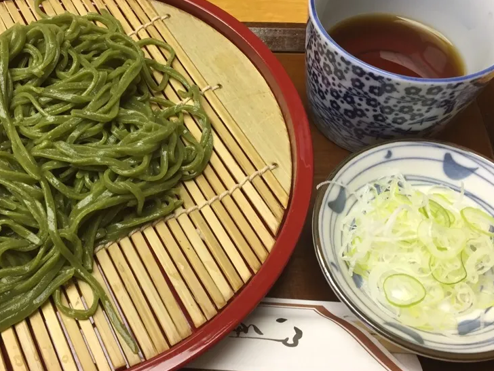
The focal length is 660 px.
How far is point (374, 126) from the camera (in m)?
0.278
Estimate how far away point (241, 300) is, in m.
0.238
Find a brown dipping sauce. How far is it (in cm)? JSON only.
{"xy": [399, 46], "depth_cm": 30.3}
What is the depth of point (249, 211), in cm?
26.4
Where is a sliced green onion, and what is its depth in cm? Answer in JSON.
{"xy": [423, 252], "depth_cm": 25.8}
